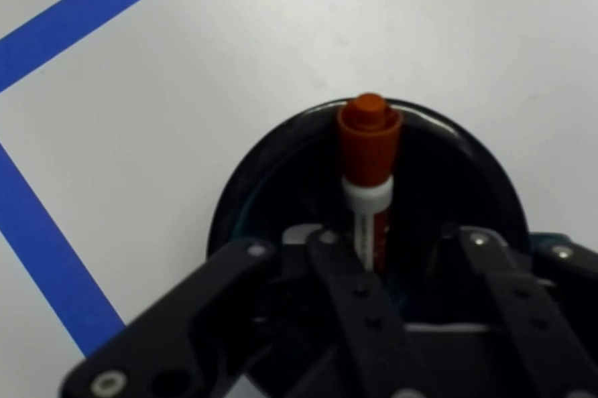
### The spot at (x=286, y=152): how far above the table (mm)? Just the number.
92

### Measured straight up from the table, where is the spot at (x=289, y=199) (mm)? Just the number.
81

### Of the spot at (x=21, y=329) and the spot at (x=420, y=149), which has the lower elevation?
spot at (x=21, y=329)

